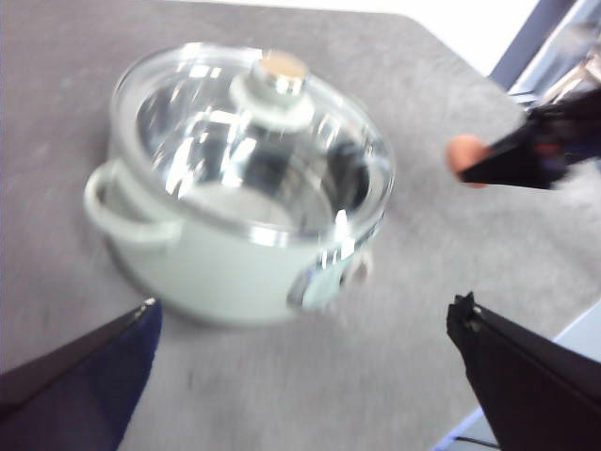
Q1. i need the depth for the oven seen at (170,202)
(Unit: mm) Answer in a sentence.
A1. There isn't an oven in this view.

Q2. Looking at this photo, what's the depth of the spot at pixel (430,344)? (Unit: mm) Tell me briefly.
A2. 449 millimeters.

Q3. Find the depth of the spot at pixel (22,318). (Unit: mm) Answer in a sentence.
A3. The depth is 340 millimeters.

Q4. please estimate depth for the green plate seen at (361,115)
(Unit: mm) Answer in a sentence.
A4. No green plate in view, so I can't say.

